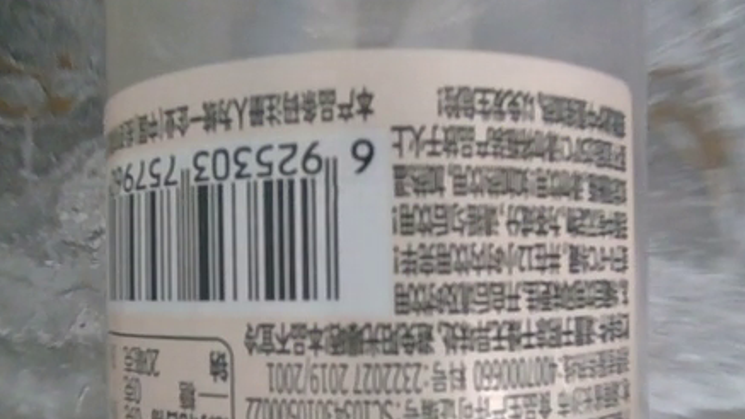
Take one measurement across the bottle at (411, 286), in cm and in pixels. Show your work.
Actual size: about 5.2 cm
Edges: (109, 289), (642, 285)
Size in the image = sqrt((642 - 109)^2 + (289 - 285)^2) = 533 px
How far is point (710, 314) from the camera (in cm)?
16.7
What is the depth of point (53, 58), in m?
0.16
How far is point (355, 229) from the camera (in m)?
0.05
